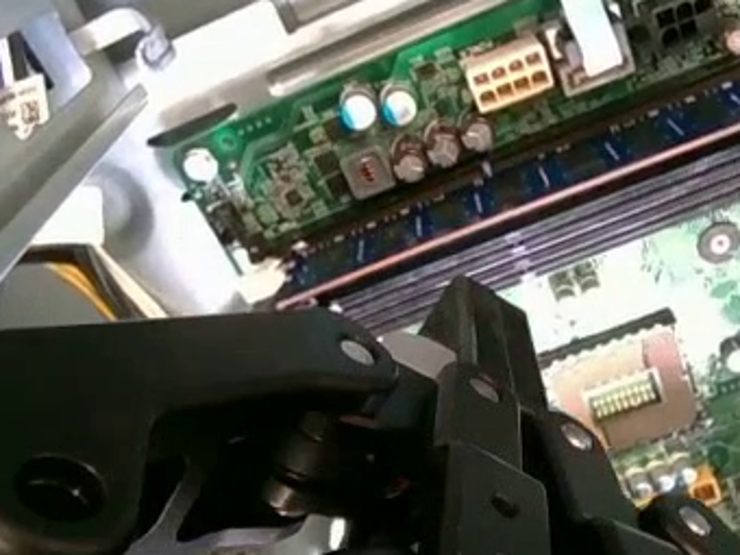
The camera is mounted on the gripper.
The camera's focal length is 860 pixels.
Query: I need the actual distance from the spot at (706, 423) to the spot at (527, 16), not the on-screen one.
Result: 13.7 centimetres
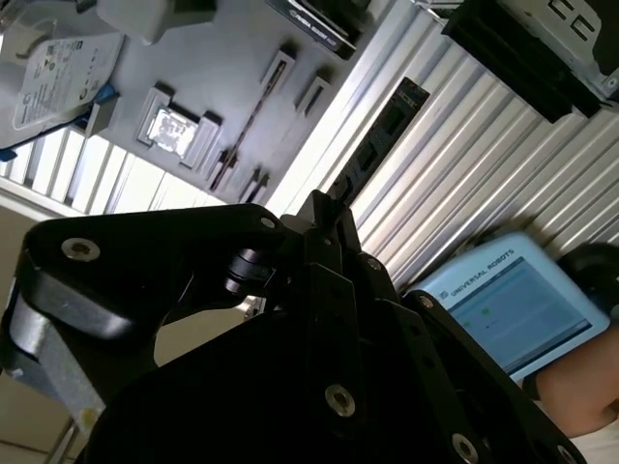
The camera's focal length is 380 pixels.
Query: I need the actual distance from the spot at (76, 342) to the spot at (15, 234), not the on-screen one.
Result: 45.1 centimetres
